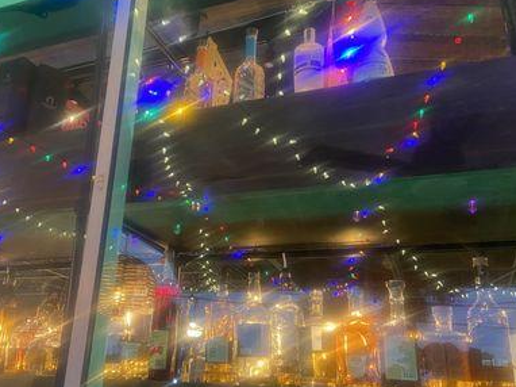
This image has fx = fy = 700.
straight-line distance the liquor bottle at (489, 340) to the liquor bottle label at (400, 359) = 0.20 m
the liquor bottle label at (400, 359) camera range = 1.50 m
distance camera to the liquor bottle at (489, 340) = 1.51 m
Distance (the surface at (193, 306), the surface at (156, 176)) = 0.48 m
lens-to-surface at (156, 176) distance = 1.55 m
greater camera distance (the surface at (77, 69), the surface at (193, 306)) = The surface at (77, 69)
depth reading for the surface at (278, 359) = 1.68 m
